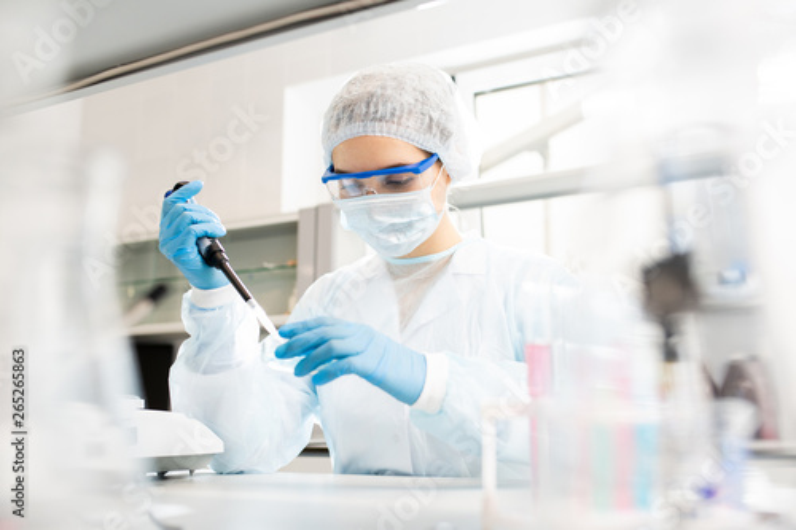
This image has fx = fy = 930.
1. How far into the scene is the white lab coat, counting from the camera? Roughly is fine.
140 cm
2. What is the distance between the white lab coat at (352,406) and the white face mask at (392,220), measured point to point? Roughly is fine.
29 cm
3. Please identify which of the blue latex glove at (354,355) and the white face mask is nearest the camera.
the blue latex glove
